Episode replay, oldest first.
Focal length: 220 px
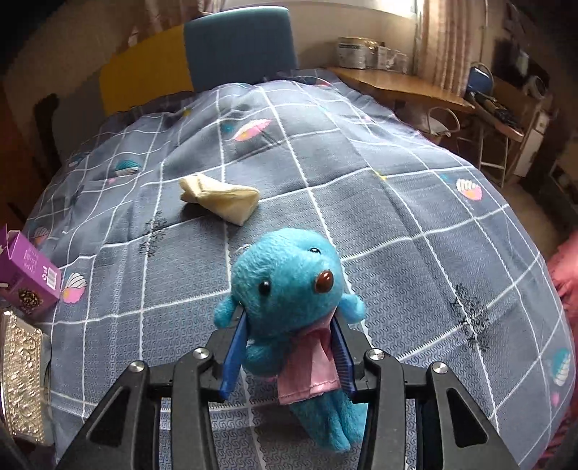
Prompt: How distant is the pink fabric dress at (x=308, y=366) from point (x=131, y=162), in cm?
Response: 54.2

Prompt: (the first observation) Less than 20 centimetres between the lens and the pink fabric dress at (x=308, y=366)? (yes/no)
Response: Yes

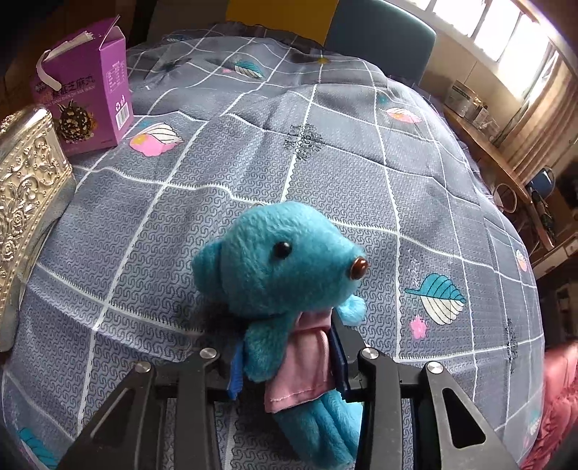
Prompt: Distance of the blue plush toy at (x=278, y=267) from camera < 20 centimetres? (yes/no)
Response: Yes

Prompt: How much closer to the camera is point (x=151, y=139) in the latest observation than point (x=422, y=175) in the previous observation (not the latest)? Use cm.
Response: 9.6

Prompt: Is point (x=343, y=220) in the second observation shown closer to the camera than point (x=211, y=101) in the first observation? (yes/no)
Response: Yes

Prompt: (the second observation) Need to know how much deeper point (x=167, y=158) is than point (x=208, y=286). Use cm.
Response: 7.5

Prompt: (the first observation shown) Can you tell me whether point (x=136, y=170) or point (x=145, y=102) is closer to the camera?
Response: point (x=136, y=170)

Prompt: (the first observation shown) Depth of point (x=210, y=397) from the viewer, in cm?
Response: 6.3

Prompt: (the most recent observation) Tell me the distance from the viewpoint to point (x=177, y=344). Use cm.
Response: 10.7

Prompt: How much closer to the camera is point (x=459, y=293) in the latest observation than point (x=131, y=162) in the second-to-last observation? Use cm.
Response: 21.8

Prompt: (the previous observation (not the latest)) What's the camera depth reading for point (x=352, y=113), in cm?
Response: 41.8

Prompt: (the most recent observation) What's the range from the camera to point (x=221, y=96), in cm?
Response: 23.7

